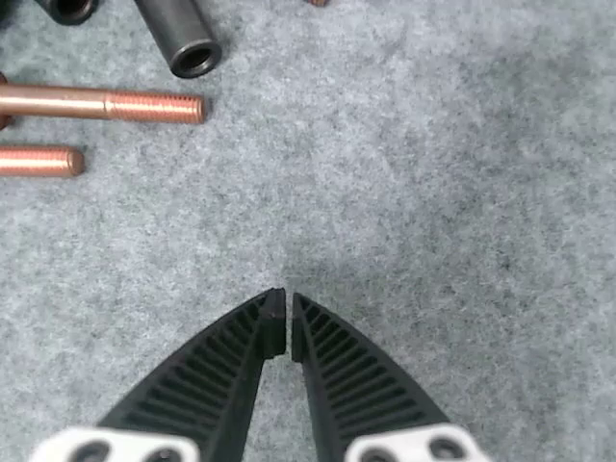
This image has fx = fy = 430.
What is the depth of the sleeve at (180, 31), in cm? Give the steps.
Real size ≈ 1.8 cm
Edge pixels: (156, 44), (206, 18)
Size in pixels = √((206 - 156)² + (44 - 18)²) = 56 px
Depth = focal length × real size / size in pixels = 430 × 1.8 / 56 = 13.8 cm
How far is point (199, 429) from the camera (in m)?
0.081
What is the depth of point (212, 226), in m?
0.142
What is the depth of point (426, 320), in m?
0.139
